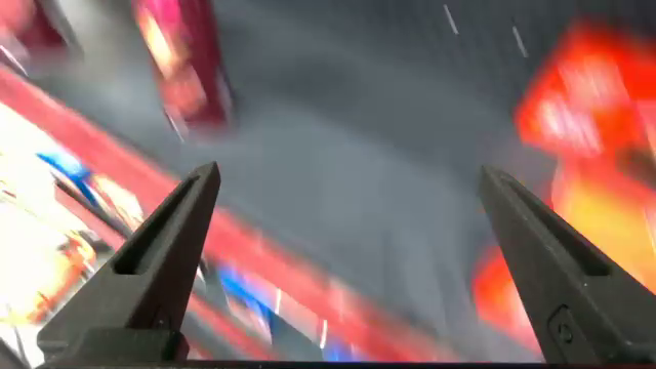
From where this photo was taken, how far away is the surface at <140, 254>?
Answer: 8.2 cm
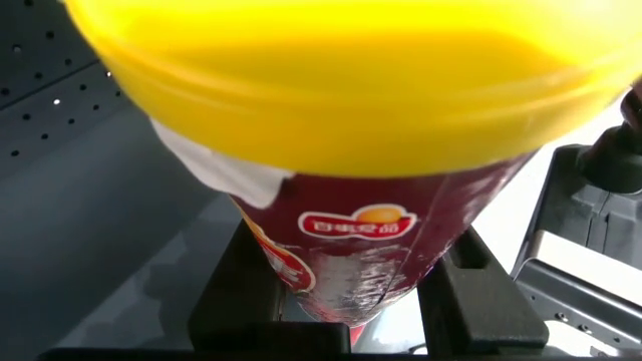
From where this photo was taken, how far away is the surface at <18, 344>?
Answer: 20.8 cm
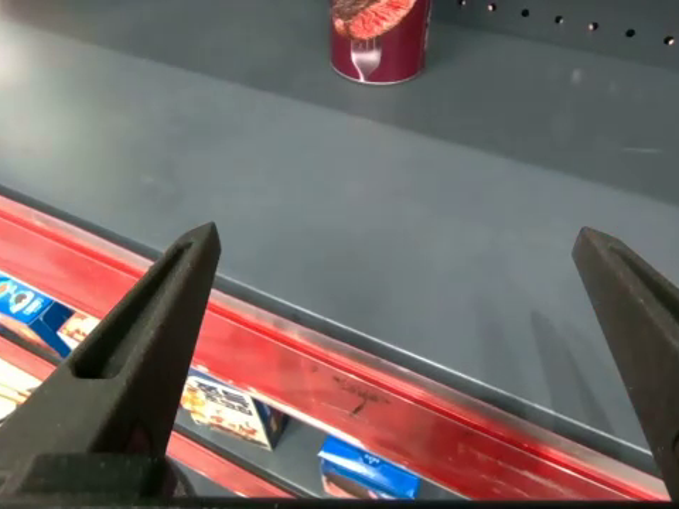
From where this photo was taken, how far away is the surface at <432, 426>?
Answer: 16.5 cm
